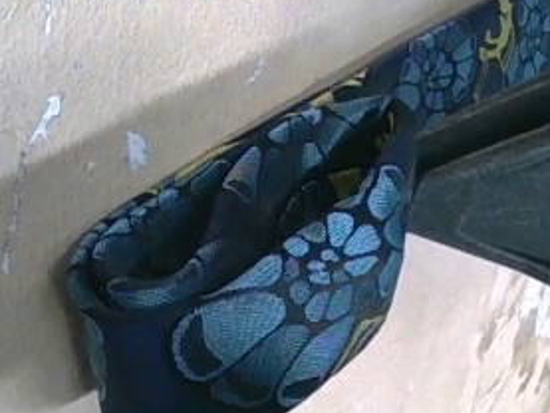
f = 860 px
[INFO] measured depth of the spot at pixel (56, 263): 5.9 inches
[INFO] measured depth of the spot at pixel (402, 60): 8.5 inches
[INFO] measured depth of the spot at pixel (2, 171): 5.4 inches
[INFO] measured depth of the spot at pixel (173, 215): 6.4 inches
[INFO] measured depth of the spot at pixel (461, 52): 9.2 inches
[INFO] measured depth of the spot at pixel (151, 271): 6.0 inches
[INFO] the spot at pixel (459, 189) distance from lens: 7.0 inches
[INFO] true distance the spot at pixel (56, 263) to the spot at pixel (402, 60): 4.2 inches
